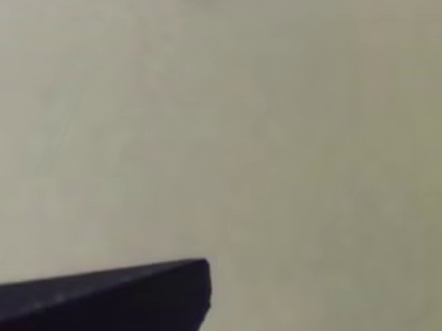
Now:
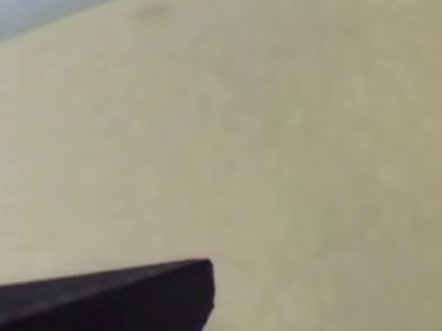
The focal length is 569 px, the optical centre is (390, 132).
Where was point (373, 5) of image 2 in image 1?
[406, 44]
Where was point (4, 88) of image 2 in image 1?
[39, 28]
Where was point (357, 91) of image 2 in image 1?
[376, 124]
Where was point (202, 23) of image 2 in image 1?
[244, 18]
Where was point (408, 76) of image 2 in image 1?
[424, 122]
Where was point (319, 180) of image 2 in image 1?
[326, 200]
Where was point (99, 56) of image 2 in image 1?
[139, 24]
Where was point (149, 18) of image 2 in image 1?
out of view
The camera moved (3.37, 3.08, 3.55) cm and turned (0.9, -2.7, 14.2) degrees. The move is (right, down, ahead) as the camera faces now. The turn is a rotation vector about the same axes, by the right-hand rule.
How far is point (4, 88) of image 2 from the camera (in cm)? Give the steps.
In image 1: (39, 28)
Lens distortion: too large to triangulate
Depth: about 42.3 cm
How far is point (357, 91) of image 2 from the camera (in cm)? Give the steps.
In image 1: (376, 124)
Lens distortion: small
With the camera's turn undone = (376, 124) rotated by (-0.9, 2.7, -14.2) degrees = (402, 133)
Parallax in x = 402 - 357 = 45 px
Pixels from centre = 402 - 390 = 12 px
Depth = (focal length * move right - pixels from centre * move ahead) / parallax = (569 * 3.37 - 12 * 3.55) / 45 = (1917.53 - 42.6) / 45 = 1874.93 / 45 = 41.7 cm
